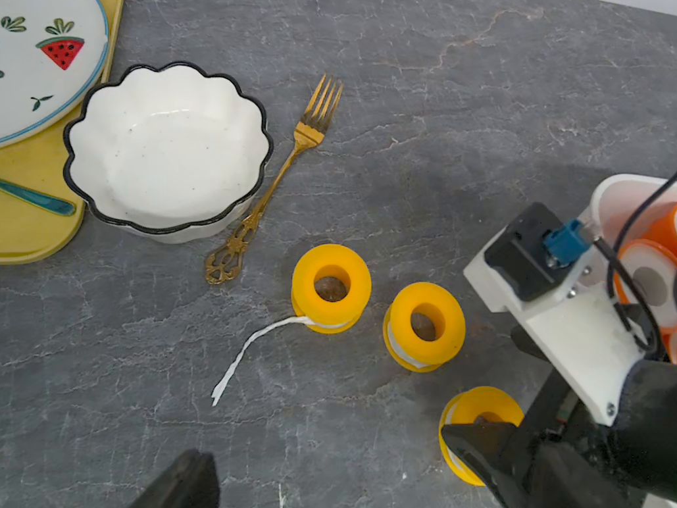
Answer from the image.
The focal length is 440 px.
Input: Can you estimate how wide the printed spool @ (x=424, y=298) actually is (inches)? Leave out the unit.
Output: 2.5
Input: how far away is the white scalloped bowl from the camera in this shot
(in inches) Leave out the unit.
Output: 14.2
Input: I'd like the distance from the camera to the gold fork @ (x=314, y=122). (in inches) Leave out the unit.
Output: 16.1
